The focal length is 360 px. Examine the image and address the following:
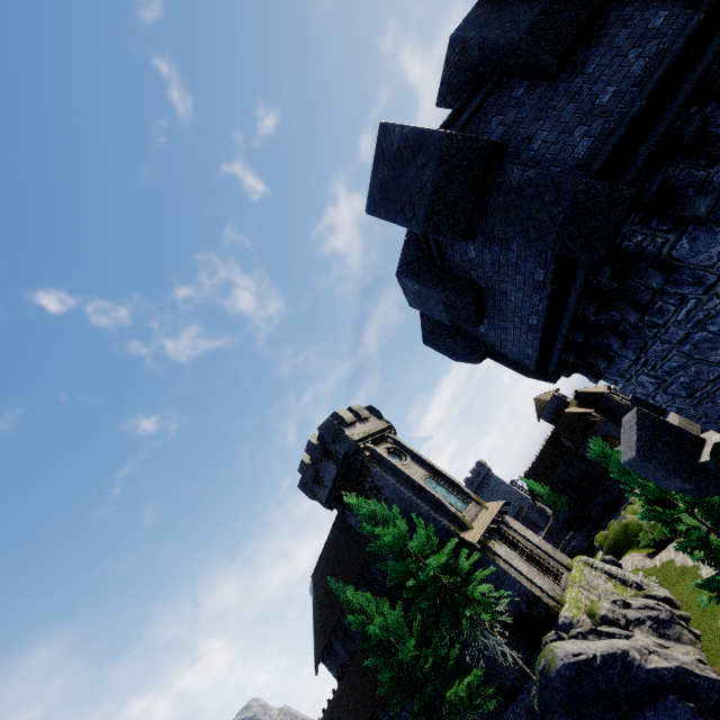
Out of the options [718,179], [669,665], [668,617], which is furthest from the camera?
[668,617]

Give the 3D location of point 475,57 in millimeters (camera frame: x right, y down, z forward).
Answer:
(1857, -4864, 5797)

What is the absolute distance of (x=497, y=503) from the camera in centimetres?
2866

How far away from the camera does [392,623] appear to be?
20344mm

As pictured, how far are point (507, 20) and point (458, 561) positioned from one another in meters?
21.1

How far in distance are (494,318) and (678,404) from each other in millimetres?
3959

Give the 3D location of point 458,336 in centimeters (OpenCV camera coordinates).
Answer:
(269, -63, 984)

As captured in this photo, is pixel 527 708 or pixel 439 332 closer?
pixel 439 332

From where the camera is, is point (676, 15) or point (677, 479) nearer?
point (676, 15)

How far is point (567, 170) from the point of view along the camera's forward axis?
4.68 m

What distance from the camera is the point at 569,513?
54.9 meters

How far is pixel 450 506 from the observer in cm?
2612

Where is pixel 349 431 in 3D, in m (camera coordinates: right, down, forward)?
(-0.91, 6.06, 30.53)

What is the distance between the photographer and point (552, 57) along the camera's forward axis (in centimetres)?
514

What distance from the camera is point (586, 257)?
4707 millimetres

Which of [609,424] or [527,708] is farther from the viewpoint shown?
[609,424]

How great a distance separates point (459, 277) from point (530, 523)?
8114cm

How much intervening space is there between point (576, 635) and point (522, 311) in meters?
20.6

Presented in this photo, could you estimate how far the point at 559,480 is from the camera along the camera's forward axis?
2306 inches

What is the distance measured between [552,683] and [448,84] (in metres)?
23.1

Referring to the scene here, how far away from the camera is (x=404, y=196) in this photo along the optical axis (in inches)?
221

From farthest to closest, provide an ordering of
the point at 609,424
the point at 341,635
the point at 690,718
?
the point at 609,424 > the point at 341,635 > the point at 690,718

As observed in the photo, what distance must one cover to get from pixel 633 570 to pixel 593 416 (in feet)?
90.2
